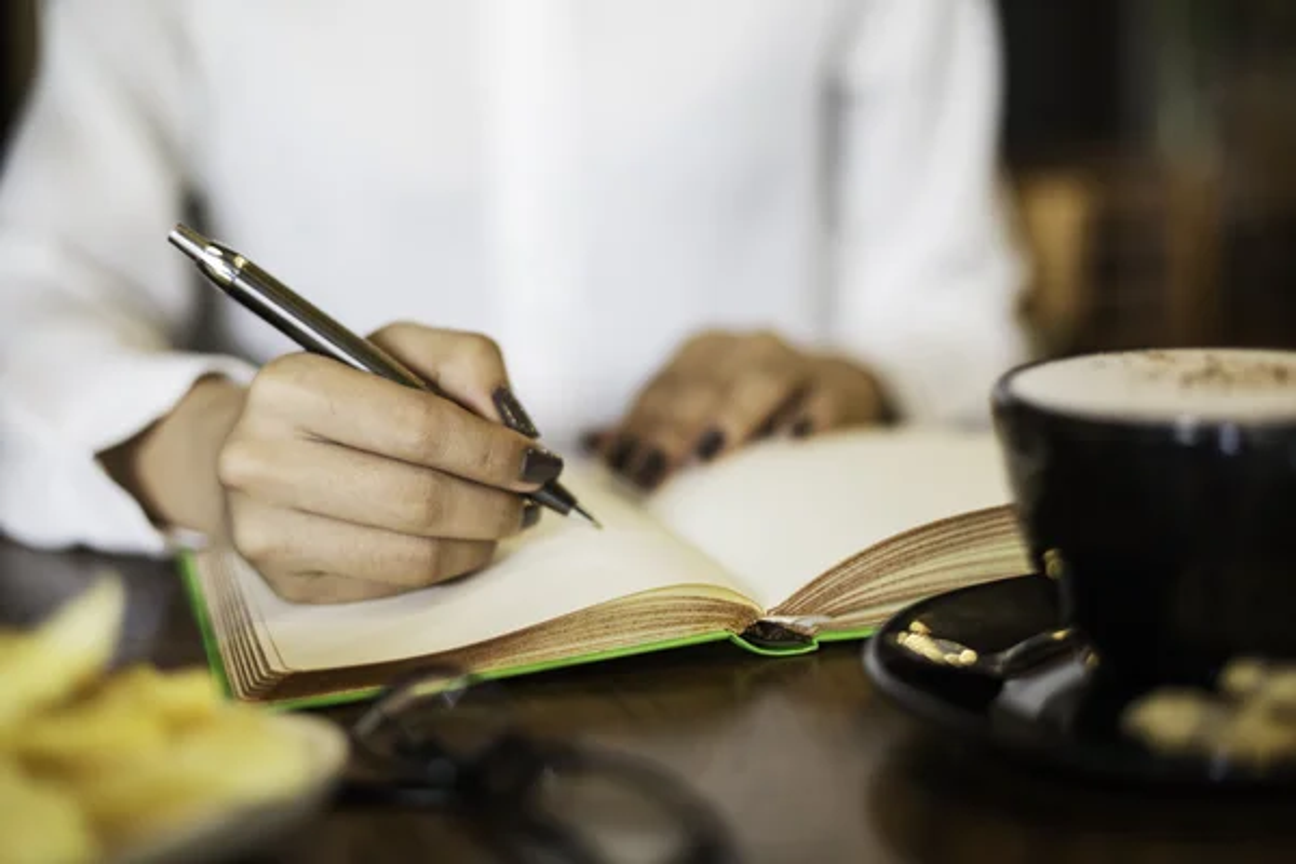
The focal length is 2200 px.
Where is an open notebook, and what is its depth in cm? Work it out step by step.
Position in the image: (651, 571)
Opposite edges: (210, 655), (1007, 500)
Size in pixels = √((1007 - 210)² + (655 - 500)²) = 812 px
Real size ≈ 20.7 cm
Distance from the camera = focal length · real size / size in pixels = 2200 · 20.7 / 812 = 56.1 cm
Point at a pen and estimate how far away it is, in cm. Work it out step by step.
Position in the image: (316, 329)
Opposite edges: (173, 230), (597, 523)
Size in pixels = √((597 - 173)² + (523 - 230)²) = 515 px
Real size ≈ 13.0 cm
Distance from the camera = focal length · real size / size in pixels = 2200 · 13.0 / 515 = 55.5 cm
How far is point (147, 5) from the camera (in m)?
0.835
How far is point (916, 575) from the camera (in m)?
0.557
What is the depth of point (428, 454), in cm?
54.4
